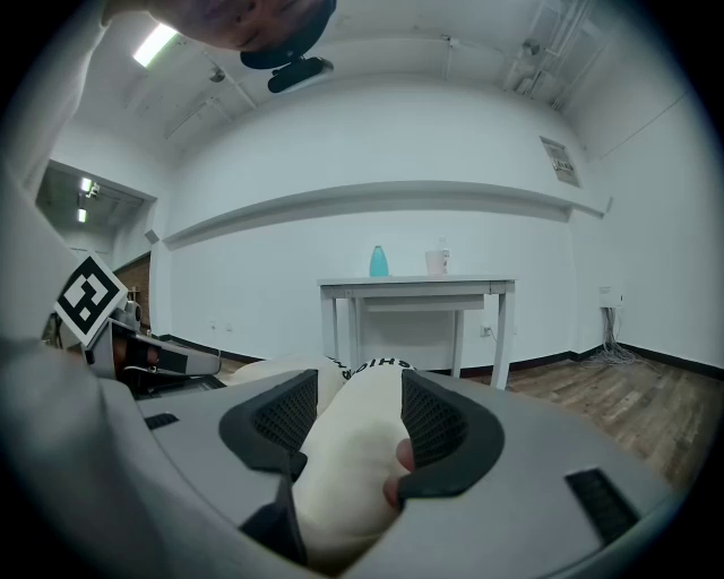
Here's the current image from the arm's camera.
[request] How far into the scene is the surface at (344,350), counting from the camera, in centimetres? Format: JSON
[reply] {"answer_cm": 127.6}
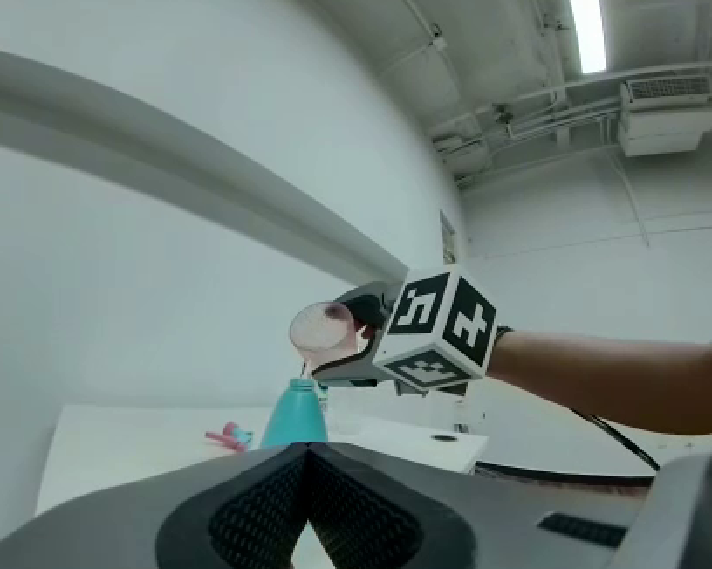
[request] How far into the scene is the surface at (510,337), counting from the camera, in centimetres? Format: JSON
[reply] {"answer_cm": 25.6}
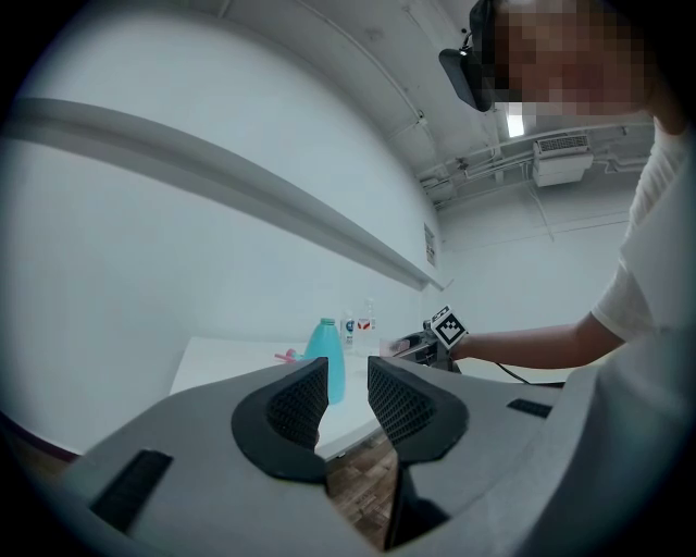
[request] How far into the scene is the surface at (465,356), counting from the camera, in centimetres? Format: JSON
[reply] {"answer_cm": 32.8}
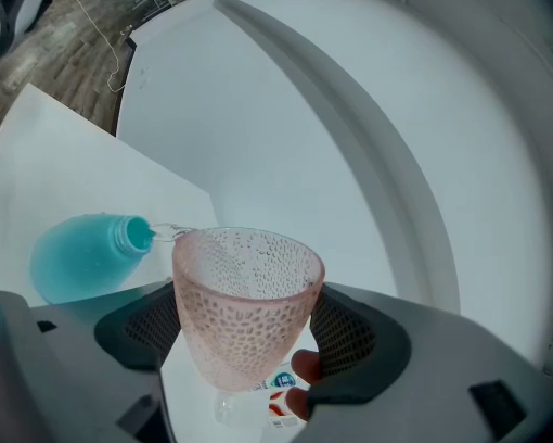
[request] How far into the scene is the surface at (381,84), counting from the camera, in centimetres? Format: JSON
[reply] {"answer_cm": 49.0}
